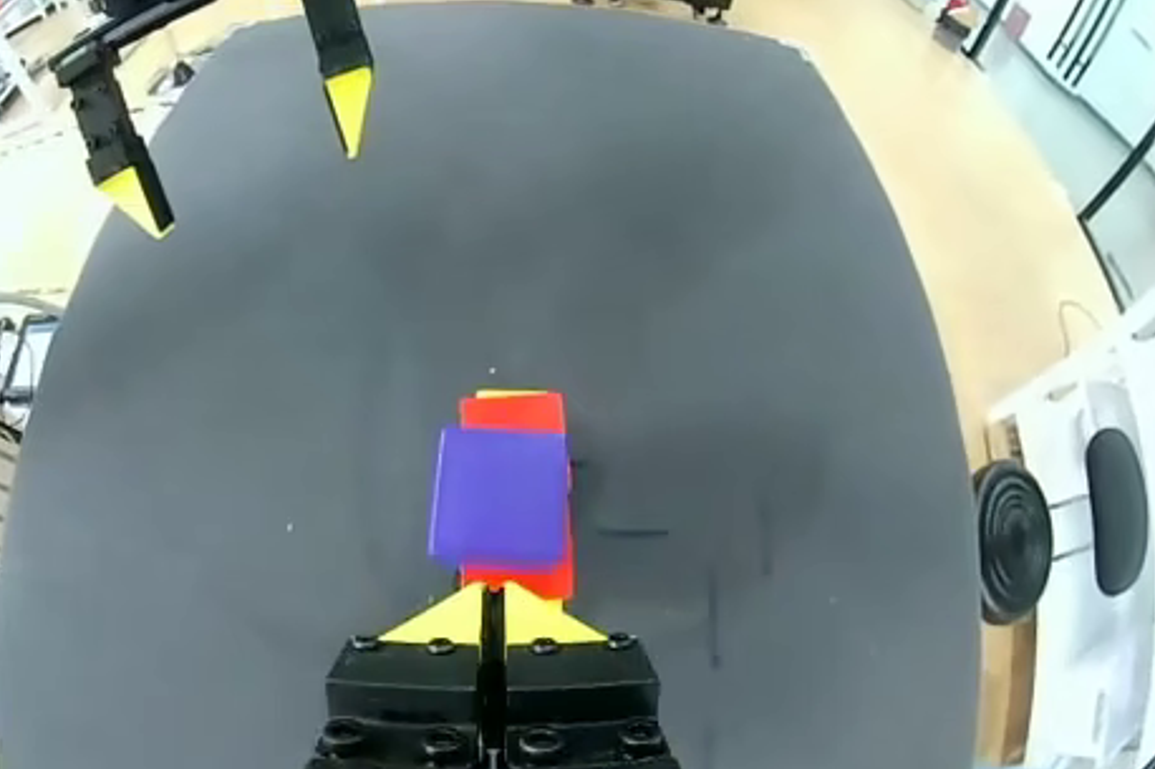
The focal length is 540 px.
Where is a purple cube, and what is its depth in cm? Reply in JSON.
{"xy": [500, 477], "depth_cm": 13.9}
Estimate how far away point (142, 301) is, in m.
0.310
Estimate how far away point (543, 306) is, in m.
0.309
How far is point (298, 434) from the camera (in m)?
0.275
